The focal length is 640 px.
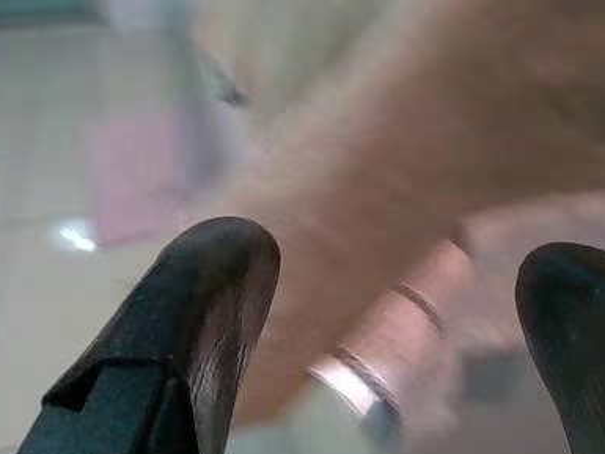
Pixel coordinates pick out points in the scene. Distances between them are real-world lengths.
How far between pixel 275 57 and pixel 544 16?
212 millimetres

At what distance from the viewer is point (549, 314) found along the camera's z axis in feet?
0.293

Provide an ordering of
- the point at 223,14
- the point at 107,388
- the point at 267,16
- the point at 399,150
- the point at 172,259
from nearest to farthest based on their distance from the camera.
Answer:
the point at 107,388 → the point at 172,259 → the point at 399,150 → the point at 267,16 → the point at 223,14

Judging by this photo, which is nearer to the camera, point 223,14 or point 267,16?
point 267,16

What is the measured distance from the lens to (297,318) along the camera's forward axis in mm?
182

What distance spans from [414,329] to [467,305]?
0.084 ft

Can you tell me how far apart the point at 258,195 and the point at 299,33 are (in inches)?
6.07

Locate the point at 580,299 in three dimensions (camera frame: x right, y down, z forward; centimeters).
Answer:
(3.6, 0.9, 8.0)

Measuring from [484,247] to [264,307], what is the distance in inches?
4.95

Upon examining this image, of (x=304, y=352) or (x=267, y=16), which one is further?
(x=267, y=16)

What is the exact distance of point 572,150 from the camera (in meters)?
0.203

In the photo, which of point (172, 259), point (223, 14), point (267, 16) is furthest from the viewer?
point (223, 14)

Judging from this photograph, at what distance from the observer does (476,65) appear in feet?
0.562

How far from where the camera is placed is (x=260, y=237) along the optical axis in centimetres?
10.0

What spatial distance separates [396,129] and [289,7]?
0.586 feet

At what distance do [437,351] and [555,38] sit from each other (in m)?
0.100

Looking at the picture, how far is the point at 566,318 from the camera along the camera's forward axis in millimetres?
83

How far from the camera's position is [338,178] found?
179mm

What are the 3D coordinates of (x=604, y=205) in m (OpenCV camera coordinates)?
(0.110, -0.008, 0.224)

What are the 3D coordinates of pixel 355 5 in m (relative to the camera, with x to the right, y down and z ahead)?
(0.021, -0.086, 0.244)

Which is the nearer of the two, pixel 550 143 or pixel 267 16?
pixel 550 143

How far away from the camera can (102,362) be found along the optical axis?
0.216ft

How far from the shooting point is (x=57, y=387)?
0.217 feet
